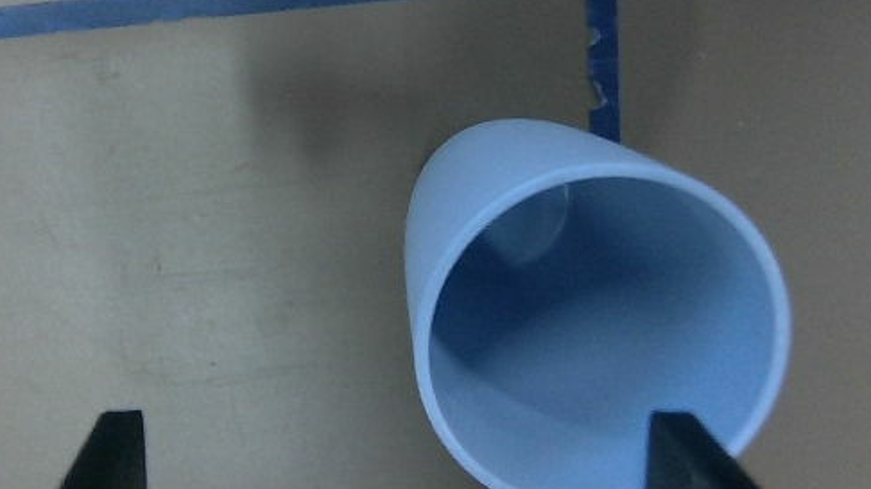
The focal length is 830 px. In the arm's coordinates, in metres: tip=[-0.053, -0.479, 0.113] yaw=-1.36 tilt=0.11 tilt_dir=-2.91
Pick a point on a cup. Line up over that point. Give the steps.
Cup: at (594, 291)
Going straight down, the gripper lands at: (361, 230)
Error right in the picture ≈ 0.069 m
Error up in the picture ≈ -0.011 m
Picture right, in the arm's axes = (cos(yaw), sin(yaw)) = (cos(-1.36), sin(-1.36)) = (0.209, -0.978)
Picture up, in the arm's axes = (-sin(yaw), cos(yaw)) = (0.978, 0.209)
Move = error right × picture right + error up × picture up = 0.069 × (0.209, -0.978) + (-0.011) × (0.978, 0.209) = (0.004, -0.070) m
Goal = tip + move = (-0.053, -0.479) + (0.004, -0.070) = (-0.049, -0.549) m
Length of the move = √(0.004² + (-0.070)²) = 0.070 m
Lined up before moving (within 0.02 m)? 0.070 ≥ 0.02, so no
